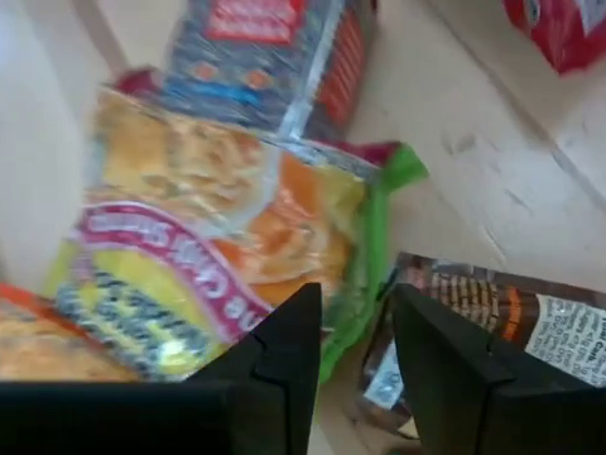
camera to the brown packet near (x=522, y=335) distance pls
Tell me briefly.
Close to 12.6 cm.

How far into the scene is the surface at (x=465, y=75), counting from the camera? Tell me briefly.
I'd say 16.2 cm.

Order the surface at (x=106, y=162) and the surface at (x=346, y=238) by distance to the camera: which is closest? Tell me briefly.
The surface at (x=346, y=238), by the look of it.

Camera distance of the surface at (x=216, y=345)? Tell me briefly.
About 13.5 cm.

